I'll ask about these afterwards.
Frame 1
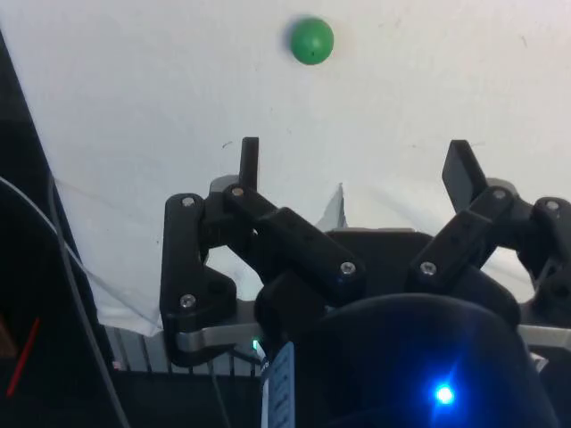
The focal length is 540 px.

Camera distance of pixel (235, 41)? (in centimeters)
56.0
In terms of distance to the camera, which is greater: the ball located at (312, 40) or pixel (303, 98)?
pixel (303, 98)
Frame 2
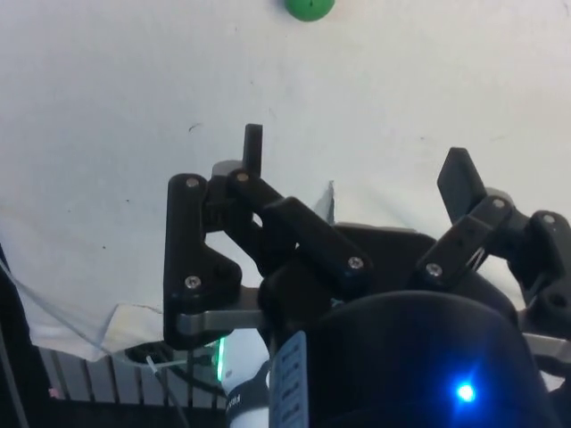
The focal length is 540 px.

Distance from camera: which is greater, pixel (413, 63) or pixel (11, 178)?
pixel (11, 178)
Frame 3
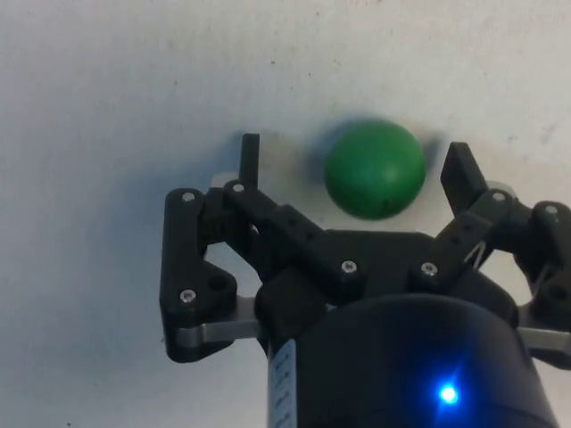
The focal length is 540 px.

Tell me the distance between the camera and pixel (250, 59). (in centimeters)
22.1
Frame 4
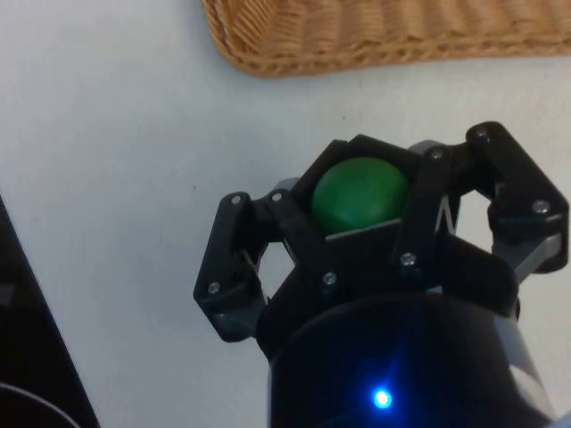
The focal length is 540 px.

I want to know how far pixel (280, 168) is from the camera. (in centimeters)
45.5
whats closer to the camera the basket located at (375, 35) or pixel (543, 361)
basket located at (375, 35)
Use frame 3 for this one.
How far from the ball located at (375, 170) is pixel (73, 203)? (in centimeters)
14.7
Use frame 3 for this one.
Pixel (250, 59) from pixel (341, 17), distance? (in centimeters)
3.9
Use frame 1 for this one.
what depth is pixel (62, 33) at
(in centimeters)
56.2
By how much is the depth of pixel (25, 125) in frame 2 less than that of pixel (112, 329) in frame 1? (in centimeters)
43.9
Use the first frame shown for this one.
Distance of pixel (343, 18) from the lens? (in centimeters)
53.7
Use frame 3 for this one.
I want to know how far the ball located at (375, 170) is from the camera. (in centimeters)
21.7
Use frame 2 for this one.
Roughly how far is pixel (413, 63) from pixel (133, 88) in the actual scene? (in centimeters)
25.3
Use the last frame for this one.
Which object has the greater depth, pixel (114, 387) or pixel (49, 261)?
pixel (114, 387)
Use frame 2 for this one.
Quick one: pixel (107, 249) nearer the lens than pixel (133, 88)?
No.
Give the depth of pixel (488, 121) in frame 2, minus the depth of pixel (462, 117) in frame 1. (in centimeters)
-9.3
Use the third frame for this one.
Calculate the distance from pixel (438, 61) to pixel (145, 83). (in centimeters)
12.2
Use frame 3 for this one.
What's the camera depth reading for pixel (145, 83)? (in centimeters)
22.6
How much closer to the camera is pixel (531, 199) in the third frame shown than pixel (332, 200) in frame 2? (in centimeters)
31.4
